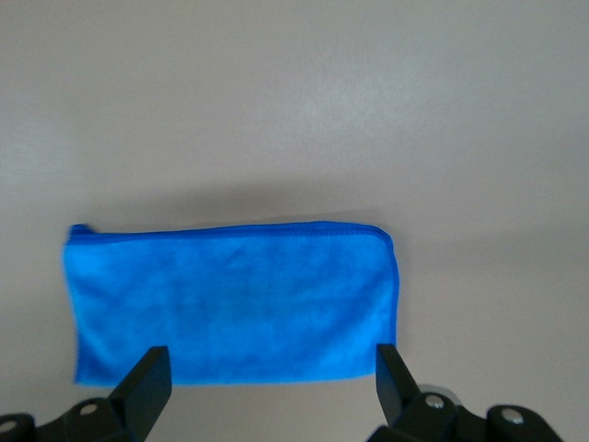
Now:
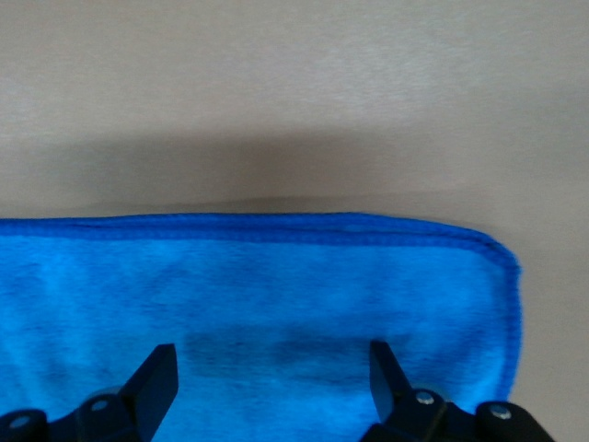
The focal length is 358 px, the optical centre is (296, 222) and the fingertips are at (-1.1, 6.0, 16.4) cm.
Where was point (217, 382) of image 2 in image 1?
[260, 307]
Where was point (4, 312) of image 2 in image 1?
[157, 277]
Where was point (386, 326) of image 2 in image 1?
[339, 273]
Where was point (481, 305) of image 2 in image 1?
[381, 261]
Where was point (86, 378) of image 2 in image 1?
[193, 310]
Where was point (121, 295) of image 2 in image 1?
[214, 265]
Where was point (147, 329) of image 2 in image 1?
[225, 282]
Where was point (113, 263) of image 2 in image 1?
[211, 250]
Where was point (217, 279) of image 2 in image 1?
[259, 254]
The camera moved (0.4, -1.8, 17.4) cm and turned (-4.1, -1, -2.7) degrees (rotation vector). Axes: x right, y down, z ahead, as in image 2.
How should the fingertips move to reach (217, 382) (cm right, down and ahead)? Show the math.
Same point in image 1: (260, 307)
Lens distortion: small
With the camera's turn undone = (260, 307) rotated by (4.1, 1, 2.7) degrees = (263, 279)
Parallax in y = 279 − 382 = -103 px
Pixels from centre = 279 − 222 = 57 px
Depth = (focal length × move down − pixels from centre × move ahead) ÷ parallax = (358 × (-1.8) − 57 × 17.4) ÷ (-103) = (-644.4 − 991.8) ÷ (-103) = -1636.2 ÷ (-103) = 15.9 cm
Right of the camera = (x − centre x) × depth ÷ focal length = (217 − 296) × 15.9 ÷ 358 = -3.5 cm
Down from the camera = (y − centre y) × depth ÷ focal length = (382 − 222) × 15.9 ÷ 358 = 7.1 cm
From the fingertips = (right, down, depth) − fingertips = (-3.5, 7.1, 15.9) − (-1.1, 6.0, 16.4) = (-2.4, 1.1, -0.5) cm
Between the fingers? maybe
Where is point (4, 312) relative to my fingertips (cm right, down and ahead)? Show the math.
Same point in image 1: (157, 277)
Lens distortion: small
With the camera's turn undone = (157, 277) rotated by (4.1, 1, 2.7) degrees = (163, 244)
Parallax in x = 163 − 4 = 159 px
Pixels from centre = 163 − 296 = -133 px
Depth = (focal length × move right − pixels from centre × move ahead) ÷ parallax = (358 × 0.4 − (-133) × 17.4) ÷ 159 = (143.2 − (-2314.2)) ÷ 159 = 2457.4 ÷ 159 = 15.5 cm
Right of the camera ≈ -12.9 cm
Down from the camera ≈ 3.9 cm
From the fingertips = (right, down, depth) − fingertips = (-12.9, 3.9, 15.5) − (-1.1, 6.0, 16.4) = (-11.8, -2.1, -0.9) cm
Between the fingers? no
